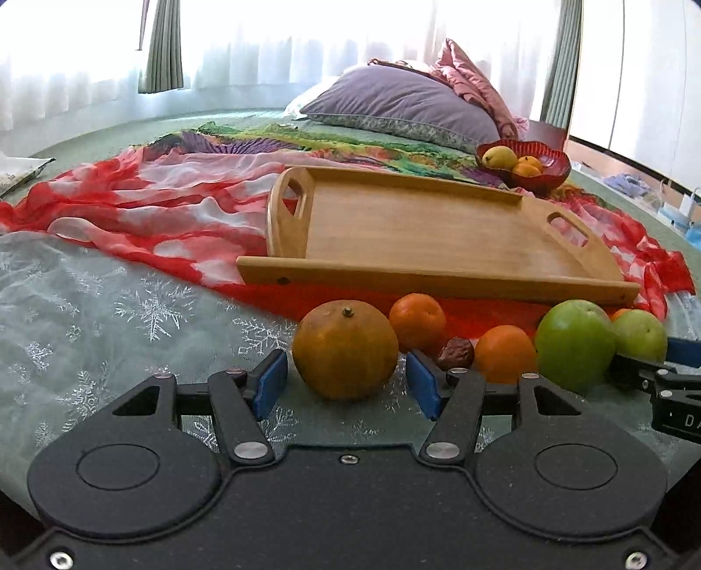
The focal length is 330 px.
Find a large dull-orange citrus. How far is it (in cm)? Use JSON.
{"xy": [345, 350], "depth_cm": 13.5}
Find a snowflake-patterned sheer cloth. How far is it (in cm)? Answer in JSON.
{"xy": [110, 316], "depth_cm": 17.0}
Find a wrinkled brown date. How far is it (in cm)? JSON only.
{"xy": [457, 352], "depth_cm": 16.3}
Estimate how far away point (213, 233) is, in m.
0.256
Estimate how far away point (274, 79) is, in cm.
143.1
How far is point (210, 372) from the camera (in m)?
0.151
